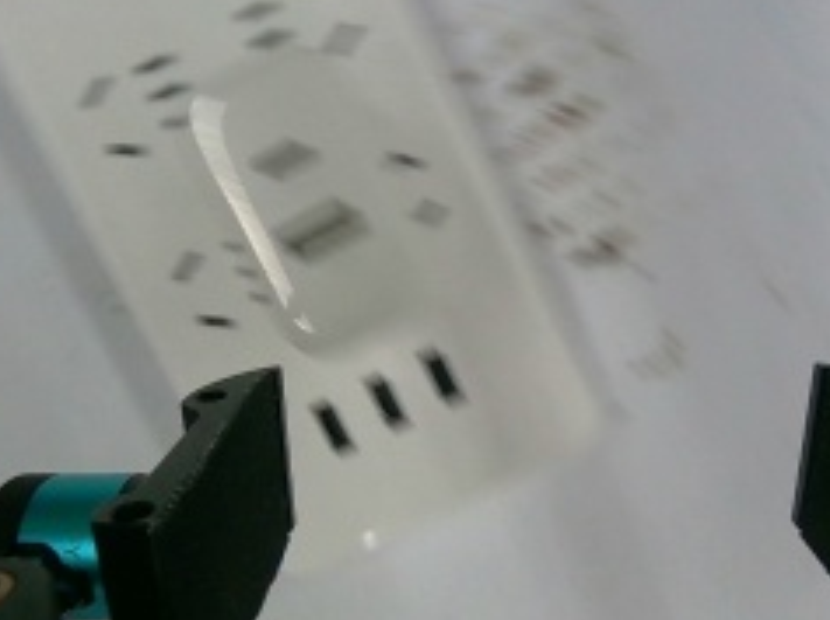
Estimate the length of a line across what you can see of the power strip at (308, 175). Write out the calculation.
True size ≈ 8.6 cm
Opposite edges: (116, 281), (454, 96)
Size in pixels = √((454 - 116)² + (281 - 96)²) = 385 px
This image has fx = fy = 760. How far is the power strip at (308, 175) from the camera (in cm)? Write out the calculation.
Depth = focal length · true size / size in pixels = 760 · 8.6 / 385 = 17.0 cm
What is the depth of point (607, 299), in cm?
20.0
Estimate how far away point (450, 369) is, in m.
0.174
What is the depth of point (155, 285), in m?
0.172
